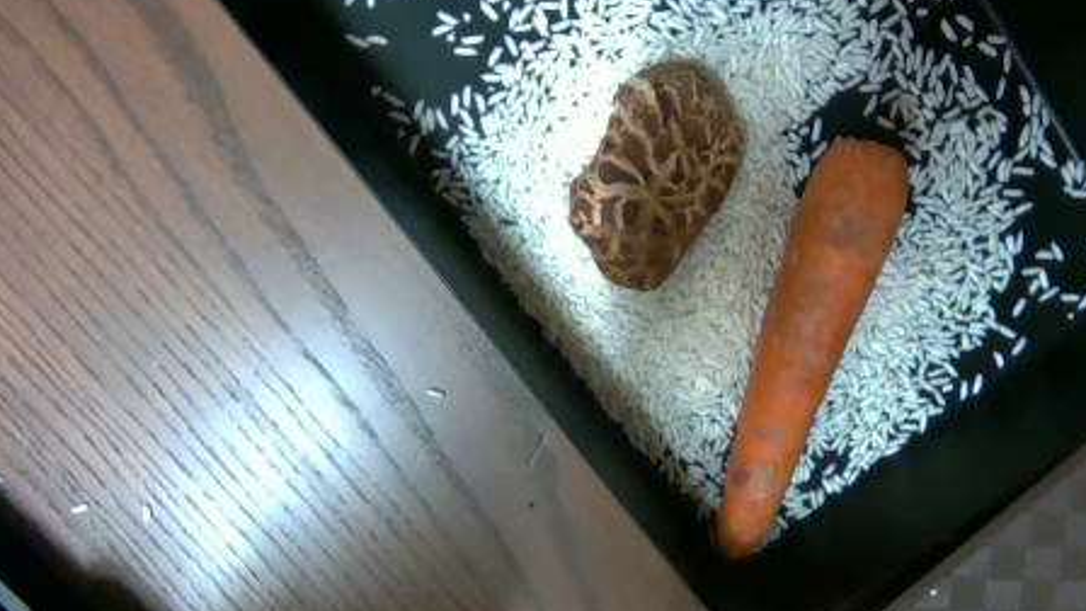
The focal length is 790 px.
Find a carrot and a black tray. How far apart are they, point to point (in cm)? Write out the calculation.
Carrot: pixel (854, 195), depth ≈ 22.1 cm
Black tray: pixel (854, 554), depth ≈ 26.1 cm
Gap across the image ≈ 11.0 cm
Depth gap = 26.1 - 22.1 = 4.0 cm
Total distance = √(gap across the image² + depth gap²) = √(11.0² + 4.0²) = 11.7 cm
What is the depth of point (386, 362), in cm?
25.8
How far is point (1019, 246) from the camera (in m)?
0.25
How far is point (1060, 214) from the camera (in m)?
0.25
